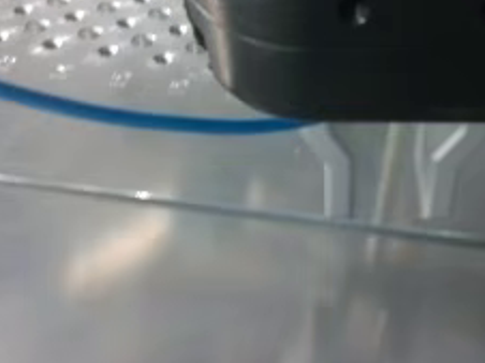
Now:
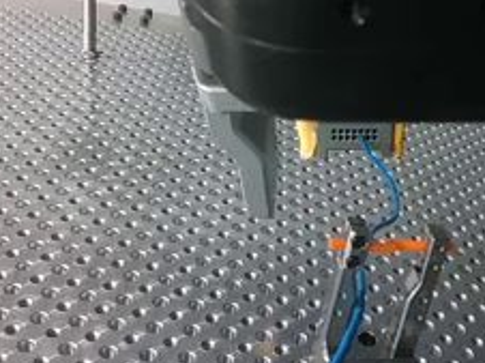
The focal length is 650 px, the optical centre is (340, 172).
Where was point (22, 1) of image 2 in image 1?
out of view
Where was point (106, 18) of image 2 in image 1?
out of view
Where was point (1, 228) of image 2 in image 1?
out of view
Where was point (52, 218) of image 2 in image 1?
out of view
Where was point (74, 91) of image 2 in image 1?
out of view
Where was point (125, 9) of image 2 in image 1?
out of view
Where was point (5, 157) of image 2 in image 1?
out of view
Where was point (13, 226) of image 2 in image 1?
out of view
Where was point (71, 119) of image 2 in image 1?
out of view
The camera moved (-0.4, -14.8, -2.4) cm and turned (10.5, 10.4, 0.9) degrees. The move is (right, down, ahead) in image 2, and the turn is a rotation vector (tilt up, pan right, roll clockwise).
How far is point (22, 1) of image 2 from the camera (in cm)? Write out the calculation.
Same point in image 1: out of view, so can't triangulate
Depth by eye ≈ 73.4 cm
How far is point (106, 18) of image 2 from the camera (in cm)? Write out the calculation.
Same point in image 1: out of view, so can't triangulate
Depth by eye ≈ 74.0 cm
